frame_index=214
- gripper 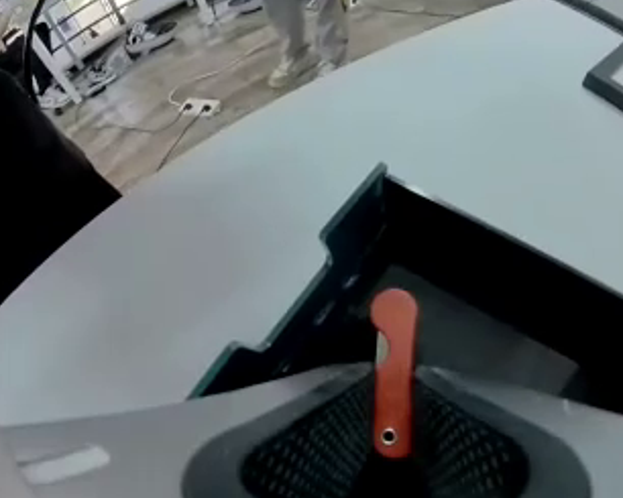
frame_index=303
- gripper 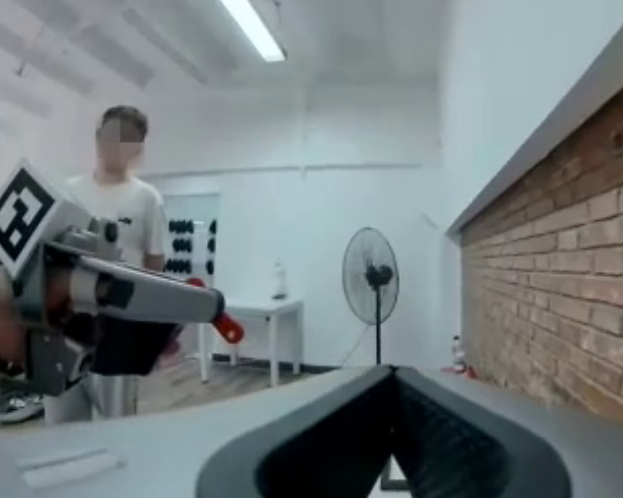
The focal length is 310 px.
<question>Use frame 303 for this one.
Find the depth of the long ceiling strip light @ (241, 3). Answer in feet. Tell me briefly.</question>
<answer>I'd estimate 5.9 feet.</answer>
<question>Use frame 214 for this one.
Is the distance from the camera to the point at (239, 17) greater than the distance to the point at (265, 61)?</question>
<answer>Yes.</answer>
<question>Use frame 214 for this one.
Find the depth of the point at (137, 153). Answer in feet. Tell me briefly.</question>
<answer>About 4.3 feet.</answer>
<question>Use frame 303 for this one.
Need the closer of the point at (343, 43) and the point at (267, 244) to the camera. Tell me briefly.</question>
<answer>Looks like the point at (343, 43).</answer>
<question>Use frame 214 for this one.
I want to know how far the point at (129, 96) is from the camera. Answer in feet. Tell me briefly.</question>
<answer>Approximately 5.1 feet.</answer>
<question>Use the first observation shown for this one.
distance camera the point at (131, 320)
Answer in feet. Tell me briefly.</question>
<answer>Roughly 0.6 feet.</answer>
